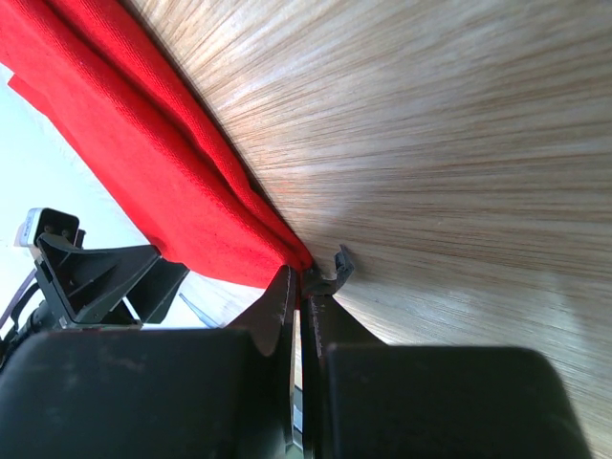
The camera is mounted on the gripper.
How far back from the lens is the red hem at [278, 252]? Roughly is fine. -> 141 millimeters
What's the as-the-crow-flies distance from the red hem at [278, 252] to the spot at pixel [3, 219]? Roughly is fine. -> 740 millimeters
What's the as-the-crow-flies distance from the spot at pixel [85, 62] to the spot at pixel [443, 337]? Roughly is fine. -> 148 millimeters
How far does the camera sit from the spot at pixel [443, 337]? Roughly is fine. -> 110 millimeters
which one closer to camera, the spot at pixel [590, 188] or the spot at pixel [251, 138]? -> the spot at pixel [590, 188]
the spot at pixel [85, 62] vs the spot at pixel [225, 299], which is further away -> the spot at pixel [225, 299]
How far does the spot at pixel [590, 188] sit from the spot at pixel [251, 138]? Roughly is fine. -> 86 millimeters
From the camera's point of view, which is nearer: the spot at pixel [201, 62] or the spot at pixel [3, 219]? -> the spot at pixel [201, 62]
